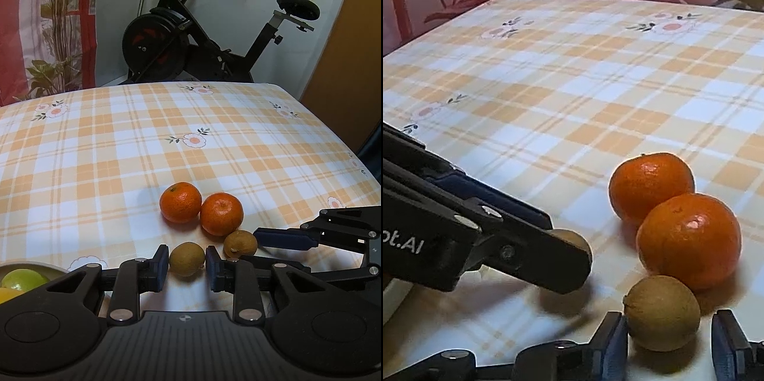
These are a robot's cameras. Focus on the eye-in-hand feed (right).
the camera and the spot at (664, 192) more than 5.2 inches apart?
yes
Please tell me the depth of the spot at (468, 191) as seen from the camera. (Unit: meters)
about 0.192 meters
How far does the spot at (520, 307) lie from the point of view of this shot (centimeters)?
about 20.7 centimeters
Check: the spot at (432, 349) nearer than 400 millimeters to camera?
yes
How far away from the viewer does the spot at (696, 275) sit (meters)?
about 0.172 meters
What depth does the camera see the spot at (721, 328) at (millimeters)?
about 122 millimeters
